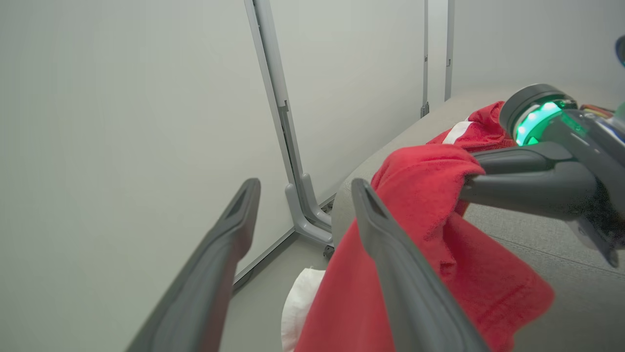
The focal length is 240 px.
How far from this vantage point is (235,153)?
632mm

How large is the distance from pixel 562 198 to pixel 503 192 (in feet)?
0.081

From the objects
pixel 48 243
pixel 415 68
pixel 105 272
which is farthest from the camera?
pixel 415 68

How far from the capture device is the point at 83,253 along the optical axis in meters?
0.431

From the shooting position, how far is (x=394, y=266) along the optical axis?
65mm

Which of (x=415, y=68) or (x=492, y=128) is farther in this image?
(x=415, y=68)

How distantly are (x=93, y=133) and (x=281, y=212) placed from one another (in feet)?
1.729

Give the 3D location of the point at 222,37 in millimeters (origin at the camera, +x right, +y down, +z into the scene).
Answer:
(-211, -307, 552)

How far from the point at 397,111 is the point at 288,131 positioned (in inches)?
29.72

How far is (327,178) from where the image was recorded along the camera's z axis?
939 millimetres

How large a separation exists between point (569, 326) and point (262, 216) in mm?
664

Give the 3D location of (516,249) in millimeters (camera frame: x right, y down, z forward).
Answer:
(280, 112, 316)

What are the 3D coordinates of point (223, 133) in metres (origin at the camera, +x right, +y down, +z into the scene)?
(-0.224, -0.086, 0.598)

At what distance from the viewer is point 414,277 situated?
60 mm

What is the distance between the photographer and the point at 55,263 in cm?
40.2

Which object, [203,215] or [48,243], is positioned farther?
[203,215]

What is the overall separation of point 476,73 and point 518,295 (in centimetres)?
138.7

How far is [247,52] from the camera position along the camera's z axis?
0.604 meters

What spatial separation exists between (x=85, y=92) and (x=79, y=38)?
8.8cm

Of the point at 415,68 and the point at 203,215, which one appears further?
the point at 415,68

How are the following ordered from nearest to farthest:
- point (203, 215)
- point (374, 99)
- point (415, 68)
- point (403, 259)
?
1. point (403, 259)
2. point (203, 215)
3. point (374, 99)
4. point (415, 68)

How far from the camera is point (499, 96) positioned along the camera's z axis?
829 millimetres

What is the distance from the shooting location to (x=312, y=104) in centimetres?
80.6
